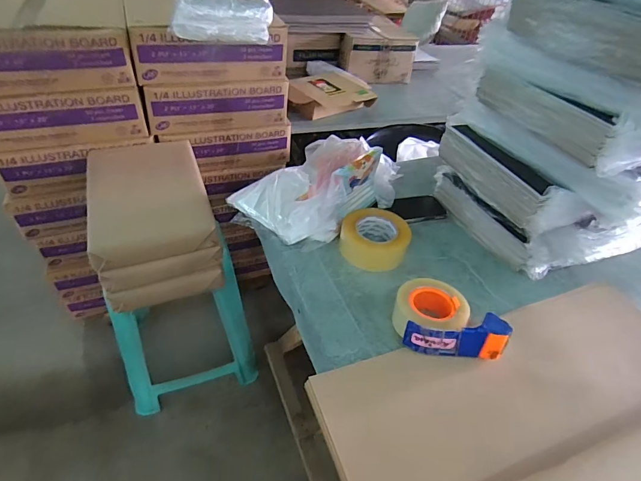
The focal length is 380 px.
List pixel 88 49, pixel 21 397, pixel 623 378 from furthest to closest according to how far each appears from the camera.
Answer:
pixel 21 397
pixel 88 49
pixel 623 378

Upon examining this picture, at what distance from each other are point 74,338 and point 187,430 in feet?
2.053

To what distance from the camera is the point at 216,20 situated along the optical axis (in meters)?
0.914

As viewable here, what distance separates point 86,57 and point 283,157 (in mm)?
615

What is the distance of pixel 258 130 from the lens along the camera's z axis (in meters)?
1.197

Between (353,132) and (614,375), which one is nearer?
(614,375)

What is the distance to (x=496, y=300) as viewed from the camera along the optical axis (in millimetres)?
678

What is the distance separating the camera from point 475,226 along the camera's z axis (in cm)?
78.7

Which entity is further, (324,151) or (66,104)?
(66,104)

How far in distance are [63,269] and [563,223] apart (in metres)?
1.423

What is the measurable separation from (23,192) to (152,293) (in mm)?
523

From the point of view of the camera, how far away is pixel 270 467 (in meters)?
1.220

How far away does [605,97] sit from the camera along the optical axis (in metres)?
0.537

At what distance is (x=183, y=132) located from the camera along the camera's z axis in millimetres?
1110

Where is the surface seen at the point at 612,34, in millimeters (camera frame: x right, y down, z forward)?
(390, -276, 510)

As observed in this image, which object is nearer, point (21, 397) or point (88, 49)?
point (88, 49)

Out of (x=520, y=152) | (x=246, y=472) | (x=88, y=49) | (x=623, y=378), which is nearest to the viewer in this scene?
(x=623, y=378)

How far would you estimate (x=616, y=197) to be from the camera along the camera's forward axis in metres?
0.562

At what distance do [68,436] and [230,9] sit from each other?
1393mm

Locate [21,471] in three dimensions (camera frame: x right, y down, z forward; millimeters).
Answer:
(-932, 722, 1165)

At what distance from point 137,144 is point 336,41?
1139 mm

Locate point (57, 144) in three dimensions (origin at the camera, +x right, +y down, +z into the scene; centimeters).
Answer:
(-71.1, -25.9, 100.6)

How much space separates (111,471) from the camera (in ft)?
3.912
